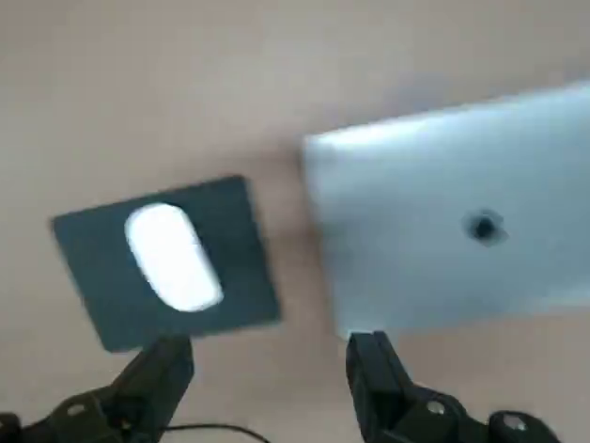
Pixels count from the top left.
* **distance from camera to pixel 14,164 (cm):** 34.5
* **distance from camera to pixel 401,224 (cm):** 34.2
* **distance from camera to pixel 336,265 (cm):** 35.8
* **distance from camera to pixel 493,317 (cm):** 36.9
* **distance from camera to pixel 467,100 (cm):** 32.1
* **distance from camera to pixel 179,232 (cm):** 35.1
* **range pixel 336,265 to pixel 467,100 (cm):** 19.1
